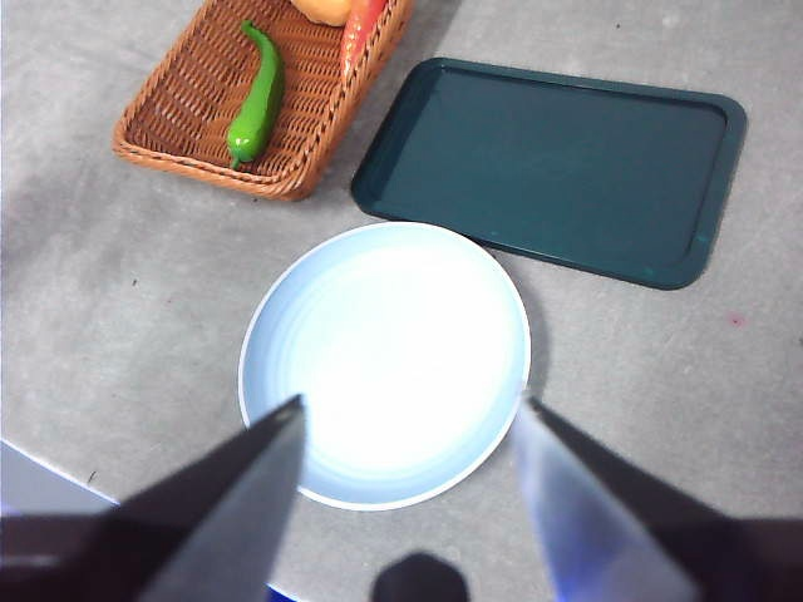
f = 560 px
Based on the photo, the length of the dark green tray is estimated at 265mm.
